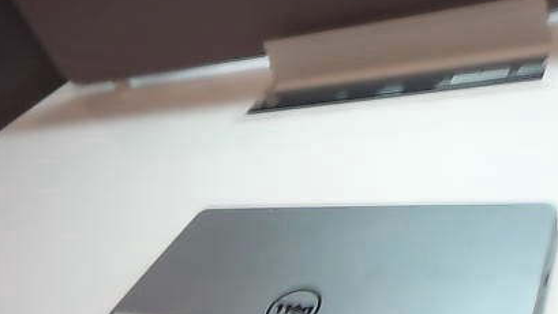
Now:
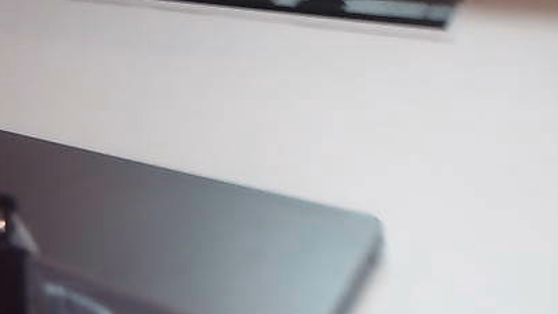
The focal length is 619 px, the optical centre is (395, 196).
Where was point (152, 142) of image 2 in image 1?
[352, 199]
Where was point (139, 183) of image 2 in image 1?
[366, 219]
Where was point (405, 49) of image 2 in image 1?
[517, 99]
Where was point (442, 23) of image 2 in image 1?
[542, 74]
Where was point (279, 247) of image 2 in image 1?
[486, 235]
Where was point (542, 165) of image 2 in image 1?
out of view
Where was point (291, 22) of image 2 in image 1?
[419, 100]
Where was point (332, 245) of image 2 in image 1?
[524, 225]
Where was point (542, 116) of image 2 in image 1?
out of view
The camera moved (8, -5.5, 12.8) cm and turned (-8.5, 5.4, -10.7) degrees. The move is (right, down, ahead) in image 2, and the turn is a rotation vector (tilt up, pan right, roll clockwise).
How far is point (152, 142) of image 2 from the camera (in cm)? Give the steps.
Match in image 1: (352, 199)
Lens distortion: small
Without the rotation = (352, 199) rotated by (8.5, -5.4, 10.7) degrees = (301, 93)
Disparity in x = 301 − 152 = 149 px
Pixels from centre = 301 − 395 = -94 px
Depth = (focal length × move right − pixels from centre × move ahead) / disparity = (619 × 8 − (-94) × 12.8) / 149 = (4952 − (-1203.2)) / 149 = 6155.2 / 149 = 41.3 cm
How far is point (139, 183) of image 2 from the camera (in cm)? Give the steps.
Match in image 1: (366, 219)
Lens distortion: small
Without the rotation = (366, 219) rotated by (8.5, -5.4, 10.7) degrees = (312, 116)
Disparity in x = 312 − 139 = 173 px
Pixels from centre = 312 − 395 = -83 px
Depth = (focal length × move right − pixels from centre × move ahead) / disparity = (619 × 8 − (-83) × 12.8) / 173 = (4952 − (-1062.4)) / 173 = 6014.4 / 173 = 34.8 cm
